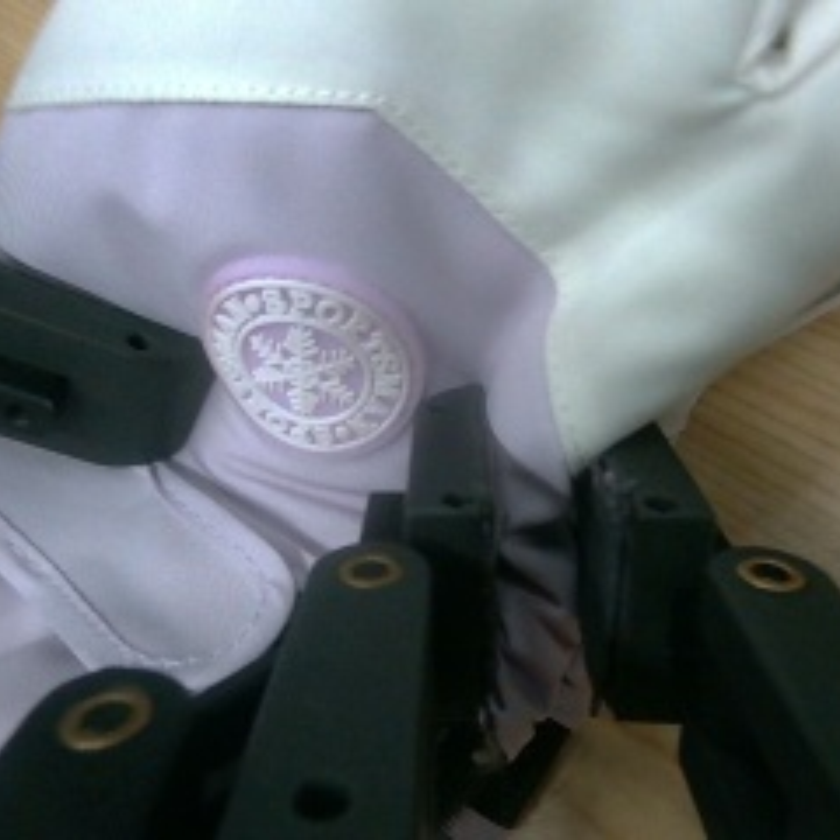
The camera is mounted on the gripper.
Which way the round embossed badge moves to reach the glove, left or right in the image: right.
Vertical direction in the photo, the round embossed badge to the glove: up.
